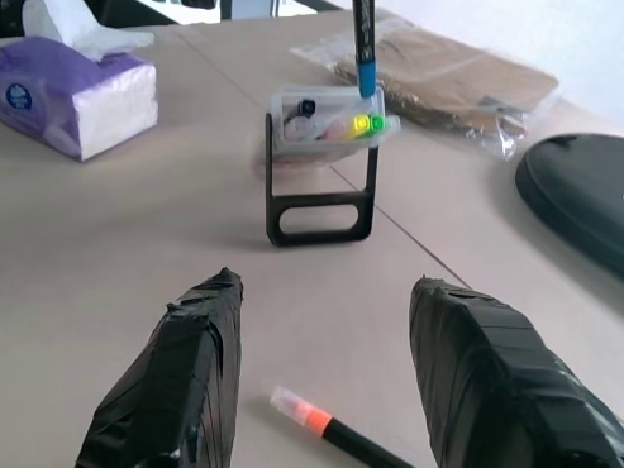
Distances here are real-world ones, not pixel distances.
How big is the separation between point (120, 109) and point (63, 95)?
0.045 meters

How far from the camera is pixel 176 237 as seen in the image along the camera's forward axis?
31.9 cm

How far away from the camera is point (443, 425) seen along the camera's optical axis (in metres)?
0.080

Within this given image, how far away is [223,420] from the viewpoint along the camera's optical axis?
7.3 centimetres

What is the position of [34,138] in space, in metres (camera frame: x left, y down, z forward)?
(0.218, -0.075, 0.378)

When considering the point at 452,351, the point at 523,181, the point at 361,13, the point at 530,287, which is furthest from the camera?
the point at 523,181

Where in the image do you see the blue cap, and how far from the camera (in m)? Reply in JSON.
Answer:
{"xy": [367, 79], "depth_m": 0.275}

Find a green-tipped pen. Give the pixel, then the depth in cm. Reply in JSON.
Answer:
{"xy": [376, 122], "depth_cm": 28.7}

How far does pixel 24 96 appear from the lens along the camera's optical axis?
0.362m

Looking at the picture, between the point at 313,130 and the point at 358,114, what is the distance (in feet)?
0.088

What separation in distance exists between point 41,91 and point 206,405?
1.206 feet

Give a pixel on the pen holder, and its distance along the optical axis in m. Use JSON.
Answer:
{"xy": [320, 129], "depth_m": 0.288}

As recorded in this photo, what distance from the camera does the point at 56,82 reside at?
345mm

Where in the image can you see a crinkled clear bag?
(444, 79)

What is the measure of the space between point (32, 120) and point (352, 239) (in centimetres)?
26.1

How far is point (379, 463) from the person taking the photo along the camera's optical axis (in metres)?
0.213

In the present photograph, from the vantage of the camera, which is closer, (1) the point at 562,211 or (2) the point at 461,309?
(2) the point at 461,309

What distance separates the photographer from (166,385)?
0.204ft

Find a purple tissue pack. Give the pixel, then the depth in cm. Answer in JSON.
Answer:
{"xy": [72, 96], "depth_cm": 34.2}

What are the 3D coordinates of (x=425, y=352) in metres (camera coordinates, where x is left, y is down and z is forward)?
(-0.020, 0.021, 0.090)

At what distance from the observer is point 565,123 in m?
0.576

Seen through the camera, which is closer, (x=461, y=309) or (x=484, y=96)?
(x=461, y=309)
